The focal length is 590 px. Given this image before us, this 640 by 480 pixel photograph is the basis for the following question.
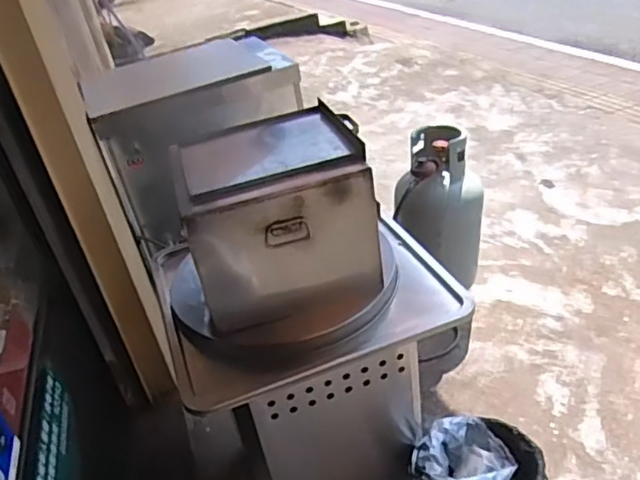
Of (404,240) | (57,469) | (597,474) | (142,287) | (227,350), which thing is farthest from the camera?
(142,287)

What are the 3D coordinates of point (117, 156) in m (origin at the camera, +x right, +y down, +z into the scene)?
(-0.664, -0.273, 1.911)

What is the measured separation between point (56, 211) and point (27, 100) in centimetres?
29.8

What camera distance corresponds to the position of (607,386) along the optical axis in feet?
6.304

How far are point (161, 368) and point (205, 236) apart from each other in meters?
0.895

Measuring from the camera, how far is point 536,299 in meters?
2.350

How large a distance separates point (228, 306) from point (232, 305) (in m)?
0.010

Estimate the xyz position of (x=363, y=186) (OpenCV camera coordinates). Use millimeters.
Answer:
(80, -99, 1108)

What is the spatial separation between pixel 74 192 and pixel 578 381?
5.440ft

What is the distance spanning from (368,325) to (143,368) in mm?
882

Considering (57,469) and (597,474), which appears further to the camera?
(597,474)

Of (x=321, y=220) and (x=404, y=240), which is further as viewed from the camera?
(x=404, y=240)

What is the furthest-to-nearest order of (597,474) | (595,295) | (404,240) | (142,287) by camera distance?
(595,295) → (142,287) → (597,474) → (404,240)

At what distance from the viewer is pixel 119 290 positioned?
1.704 m

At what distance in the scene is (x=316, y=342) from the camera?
1210 mm

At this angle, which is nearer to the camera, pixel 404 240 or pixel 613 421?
pixel 404 240

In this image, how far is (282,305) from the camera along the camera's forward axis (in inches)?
46.59

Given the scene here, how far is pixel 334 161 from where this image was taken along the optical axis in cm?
112.9

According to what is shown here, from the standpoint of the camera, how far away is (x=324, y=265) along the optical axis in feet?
3.803

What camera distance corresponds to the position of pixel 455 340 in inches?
83.85

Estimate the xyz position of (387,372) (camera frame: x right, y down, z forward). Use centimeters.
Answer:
(15.0, 29.7, 131.2)

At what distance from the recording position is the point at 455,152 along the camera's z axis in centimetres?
207.3

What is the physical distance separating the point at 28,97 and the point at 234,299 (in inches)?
26.00
